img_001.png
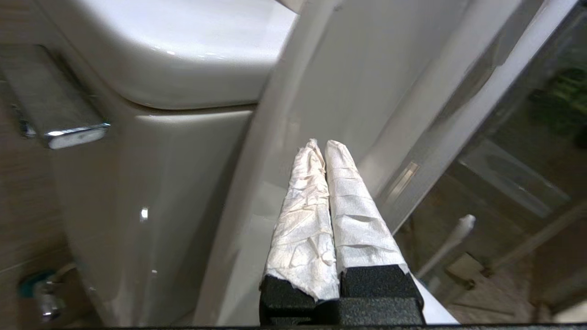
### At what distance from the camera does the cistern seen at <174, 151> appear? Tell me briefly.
Looks like 6.0 inches.

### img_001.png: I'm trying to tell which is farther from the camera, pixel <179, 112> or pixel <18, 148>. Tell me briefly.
Pixel <18, 148> is the more distant one.

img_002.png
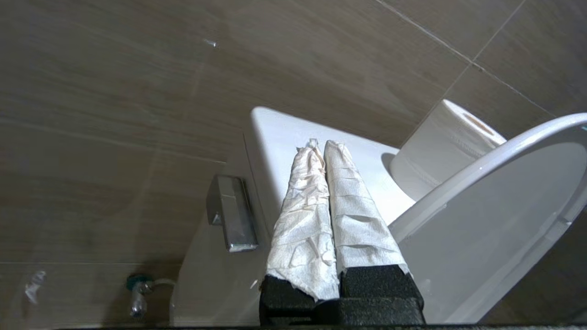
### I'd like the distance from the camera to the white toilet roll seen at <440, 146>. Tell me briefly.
That's 12.2 inches.

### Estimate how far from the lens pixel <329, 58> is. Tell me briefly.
Around 16.4 inches.

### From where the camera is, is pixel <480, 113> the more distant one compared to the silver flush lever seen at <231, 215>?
Yes

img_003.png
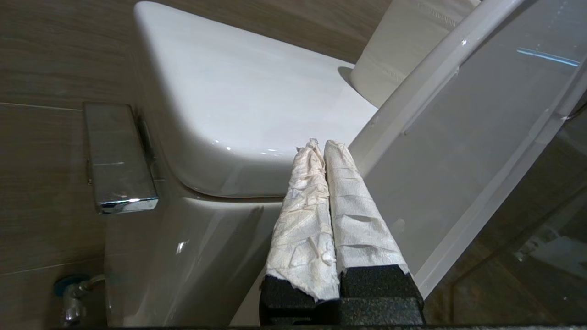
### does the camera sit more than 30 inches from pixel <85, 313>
No

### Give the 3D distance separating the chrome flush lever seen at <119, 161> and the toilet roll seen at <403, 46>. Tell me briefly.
Roughly 8.4 inches.

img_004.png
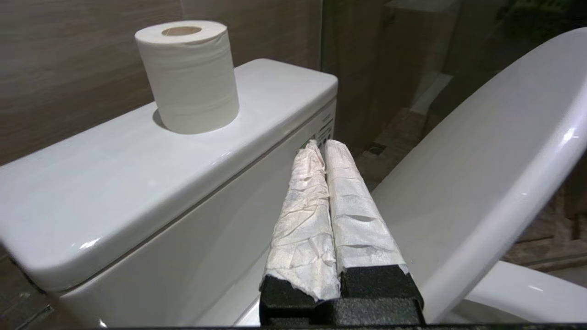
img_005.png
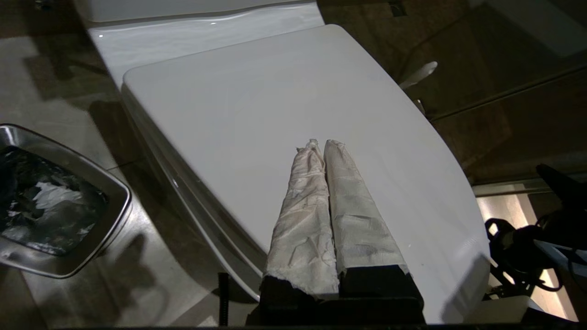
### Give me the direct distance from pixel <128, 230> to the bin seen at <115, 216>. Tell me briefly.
Looks like 12.3 inches.

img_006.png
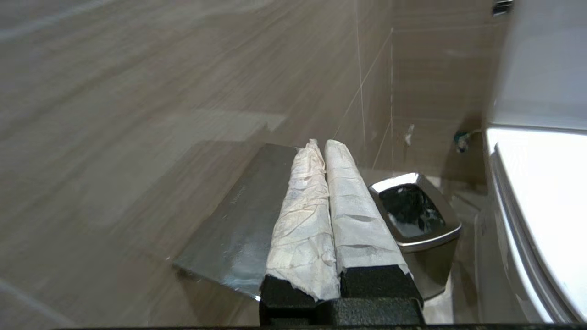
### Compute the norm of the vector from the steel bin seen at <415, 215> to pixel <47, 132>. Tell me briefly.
Roughly 31.3 inches.

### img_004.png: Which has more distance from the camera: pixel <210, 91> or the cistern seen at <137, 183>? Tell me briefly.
Pixel <210, 91>, it's more distant.

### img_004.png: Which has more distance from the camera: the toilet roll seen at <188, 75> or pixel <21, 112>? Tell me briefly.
Pixel <21, 112> is further.

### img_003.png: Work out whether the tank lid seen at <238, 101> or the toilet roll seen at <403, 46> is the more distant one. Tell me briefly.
The toilet roll is further.

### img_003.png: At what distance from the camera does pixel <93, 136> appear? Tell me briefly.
I'd say 6.1 inches.

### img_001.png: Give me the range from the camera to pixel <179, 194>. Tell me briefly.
7.1 inches or so.

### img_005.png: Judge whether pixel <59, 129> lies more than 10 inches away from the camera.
Yes

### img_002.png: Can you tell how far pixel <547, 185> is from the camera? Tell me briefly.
It's about 11.7 inches away.

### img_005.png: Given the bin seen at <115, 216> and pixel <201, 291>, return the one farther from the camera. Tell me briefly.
It's pixel <201, 291>.

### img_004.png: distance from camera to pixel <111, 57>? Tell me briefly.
The camera is 16.6 inches from pixel <111, 57>.

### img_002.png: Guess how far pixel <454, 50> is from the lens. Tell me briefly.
18.4 inches from the camera.

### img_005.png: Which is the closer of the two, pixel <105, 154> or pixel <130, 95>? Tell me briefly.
Looks like pixel <130, 95>.

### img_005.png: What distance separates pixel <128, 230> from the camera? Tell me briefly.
It's about 30.0 inches away.

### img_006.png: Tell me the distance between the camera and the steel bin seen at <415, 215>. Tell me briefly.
Its depth is about 31.1 inches.

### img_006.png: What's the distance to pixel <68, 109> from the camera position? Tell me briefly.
Maybe 6.4 inches.

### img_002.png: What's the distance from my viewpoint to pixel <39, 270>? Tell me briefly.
It's about 20.6 inches away.

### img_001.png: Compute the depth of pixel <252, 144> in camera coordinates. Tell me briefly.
That's 6.9 inches.

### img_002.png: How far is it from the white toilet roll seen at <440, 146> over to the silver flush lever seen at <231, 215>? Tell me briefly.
~8.9 inches

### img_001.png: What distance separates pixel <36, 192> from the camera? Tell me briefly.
15.2 inches, roughly.

